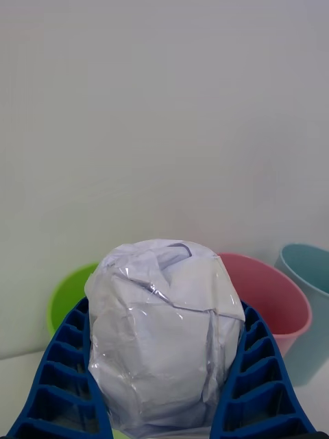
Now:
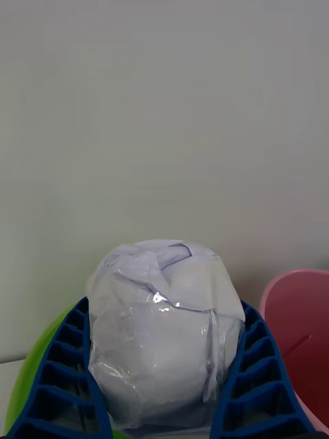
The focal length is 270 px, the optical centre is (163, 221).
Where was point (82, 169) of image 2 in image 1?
[80, 189]
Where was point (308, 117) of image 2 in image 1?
[209, 158]
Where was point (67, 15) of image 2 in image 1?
[78, 110]
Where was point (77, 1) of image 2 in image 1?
[84, 104]
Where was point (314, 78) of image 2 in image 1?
[207, 138]
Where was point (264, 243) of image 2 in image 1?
[200, 244]
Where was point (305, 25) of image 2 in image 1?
[196, 113]
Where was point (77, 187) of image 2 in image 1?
[76, 201]
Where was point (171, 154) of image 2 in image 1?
[132, 180]
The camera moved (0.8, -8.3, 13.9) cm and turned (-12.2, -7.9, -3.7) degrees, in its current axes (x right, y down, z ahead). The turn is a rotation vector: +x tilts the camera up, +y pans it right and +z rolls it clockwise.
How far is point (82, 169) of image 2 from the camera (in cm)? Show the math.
In image 1: (80, 189)
Lens distortion: small
Corrected for the turn = (80, 189) rotated by (12.2, 7.9, 3.7) degrees = (120, 126)
Disparity in y = 126 - 169 = -43 px
Pixels from centre = 126 - 221 = -95 px
Depth = (focal length · move down - pixels from centre · move ahead) / disparity = (270 · (-8.3) - (-95) · 13.9) / (-43) = (-2241 - (-1320.5)) / (-43) = -920.5 / (-43) = 21.4 cm
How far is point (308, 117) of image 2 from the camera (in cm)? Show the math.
In image 1: (209, 158)
Lens distortion: small
Corrected for the turn = (209, 158) rotated by (12.2, 7.9, 3.7) degrees = (260, 94)
Disparity in x = 260 - 308 = -48 px
Pixels from centre = 260 - 163 = 97 px
Depth = (focal length · move right - pixels from centre · move ahead) / disparity = (270 · 0.8 - 97 · 13.9) / (-48) = (216 - 1348.3) / (-48) = -1132.3 / (-48) = 23.6 cm
